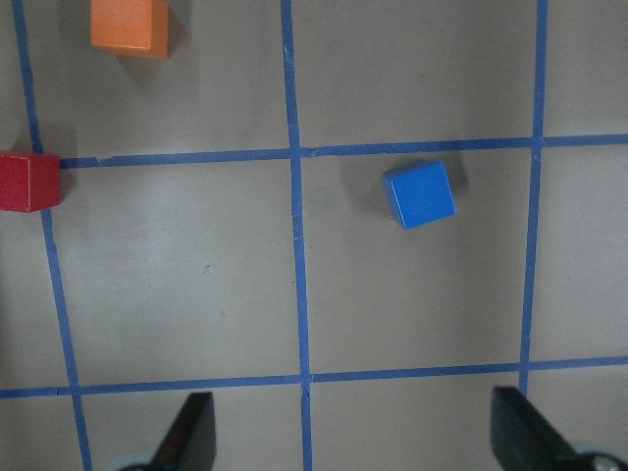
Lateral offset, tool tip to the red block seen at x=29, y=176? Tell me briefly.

About 260 mm to the left.

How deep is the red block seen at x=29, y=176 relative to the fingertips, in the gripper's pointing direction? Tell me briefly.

It's 237 mm.

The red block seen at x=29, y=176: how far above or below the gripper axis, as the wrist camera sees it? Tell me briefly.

Should be 86 mm up.

